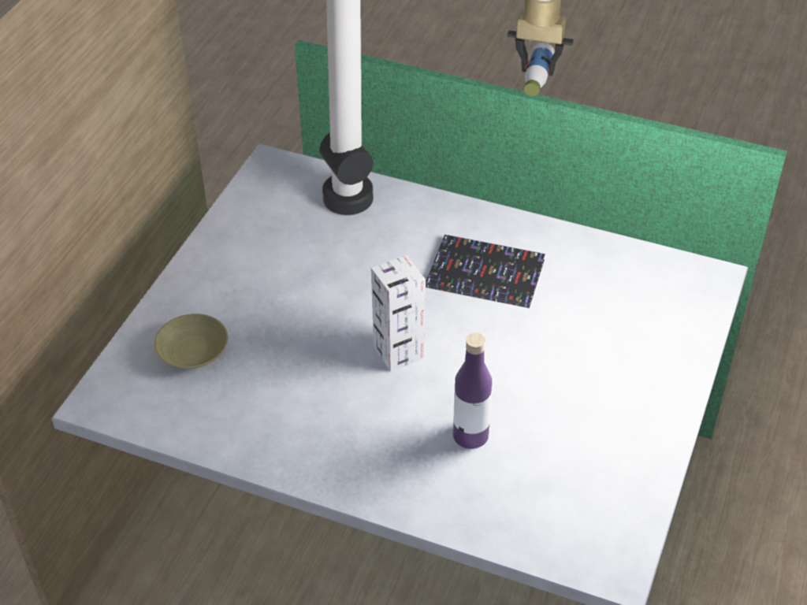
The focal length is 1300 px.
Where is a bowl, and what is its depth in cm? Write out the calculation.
Pixel: (191, 340)
Opposite edges: (154, 341), (227, 341)
Apparent size = 227 - 154 = 73 px
True size ≈ 12.6 cm
Depth = focal length * true size / apparent size = 1300 * 12.6 / 73 = 224.4 cm
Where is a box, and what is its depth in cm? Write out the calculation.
Pixel: (398, 313)
Opposite edges: (373, 313), (424, 313)
Apparent size = 424 - 373 = 51 px
True size ≈ 8.8 cm
Depth = focal length * true size / apparent size = 1300 * 8.8 / 51 = 224.3 cm
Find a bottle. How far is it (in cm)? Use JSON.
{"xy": [538, 68], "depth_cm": 254.4}
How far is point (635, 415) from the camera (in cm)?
217.5
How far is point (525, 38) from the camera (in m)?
2.506
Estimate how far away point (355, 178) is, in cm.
247.6
